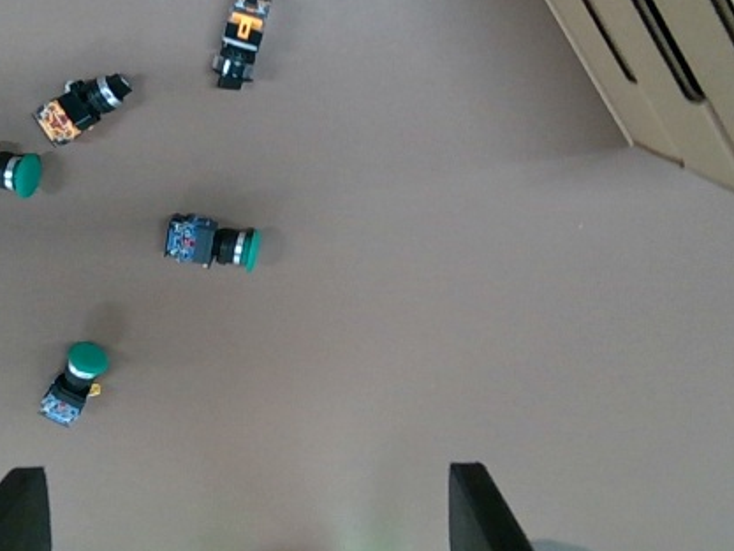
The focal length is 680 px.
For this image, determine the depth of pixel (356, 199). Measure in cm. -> 60.0
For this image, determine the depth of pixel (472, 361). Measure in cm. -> 67.7
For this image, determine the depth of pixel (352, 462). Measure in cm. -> 70.8
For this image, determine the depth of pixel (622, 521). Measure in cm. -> 77.2
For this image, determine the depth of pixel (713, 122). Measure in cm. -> 42.8
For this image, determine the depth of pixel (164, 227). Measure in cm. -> 59.0
